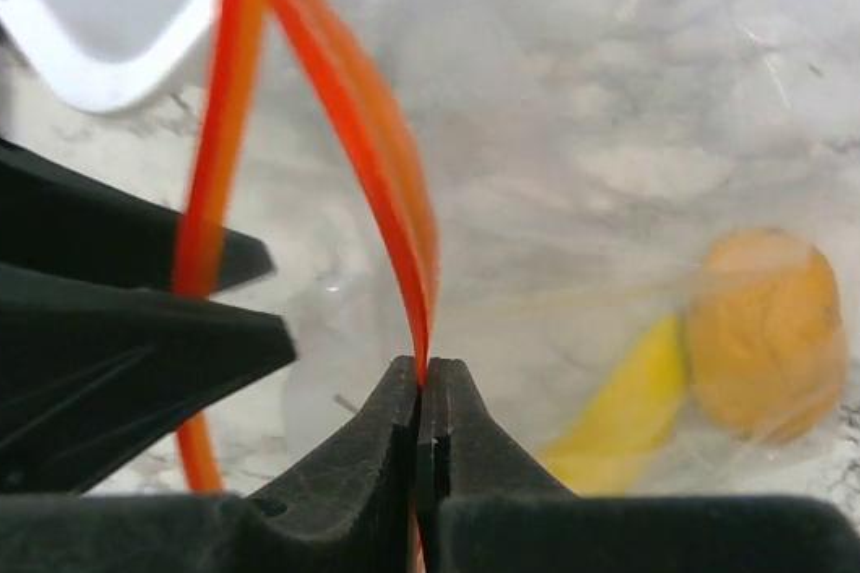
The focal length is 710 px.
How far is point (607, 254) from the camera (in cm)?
34.8
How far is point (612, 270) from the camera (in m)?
0.347
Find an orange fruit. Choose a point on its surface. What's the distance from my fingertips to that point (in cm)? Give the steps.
Where the fingertips would meet: pixel (428, 372), depth ≈ 14.9 cm
Orange fruit: pixel (763, 317), depth ≈ 31.8 cm
Ahead = object depth - fingertip depth = 31.8 - 14.9 = 16.9 cm
Right of the fingertips ≈ 14.4 cm
Down from the fingertips ≈ -0.4 cm
Distance = √(ahead² + right² + down²) = √(16.9² + 14.4² + (-0.4)²) = 22.2 cm
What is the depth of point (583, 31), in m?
0.354
